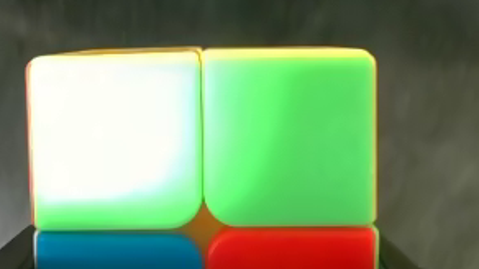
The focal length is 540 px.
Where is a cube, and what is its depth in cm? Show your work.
Position in the image: (291, 95)
Edge pixels: (288, 48), (288, 225)
Span in the image = 225 − 48 = 177 px
Real span ≈ 2.8 cm
Depth = focal length × real span / span in the image = 540 × 2.8 / 177 = 8.5 cm
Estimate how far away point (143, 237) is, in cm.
8.4
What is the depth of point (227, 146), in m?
0.084
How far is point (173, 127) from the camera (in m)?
0.085
